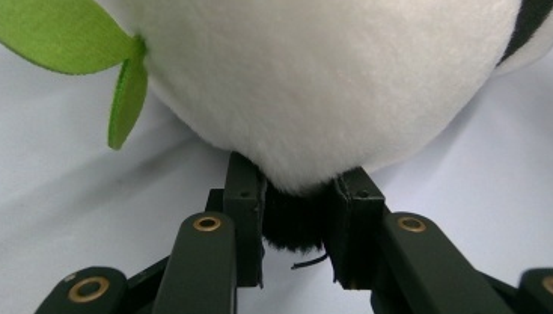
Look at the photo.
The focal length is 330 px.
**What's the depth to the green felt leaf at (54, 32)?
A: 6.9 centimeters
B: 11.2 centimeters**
A

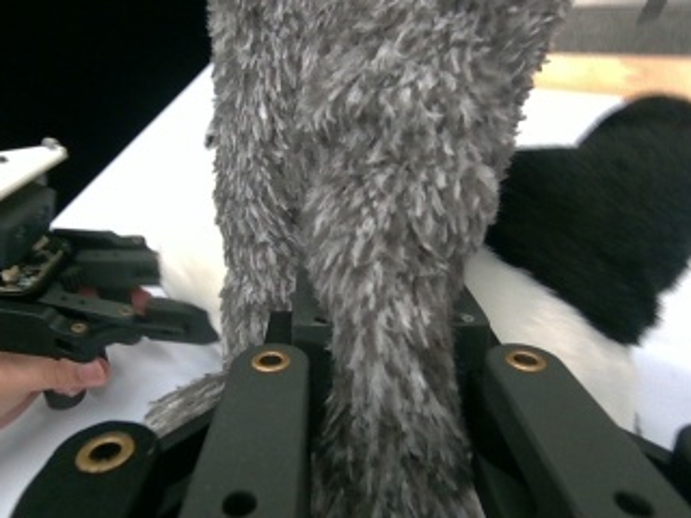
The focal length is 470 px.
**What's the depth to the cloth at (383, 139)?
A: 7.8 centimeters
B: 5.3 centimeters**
A

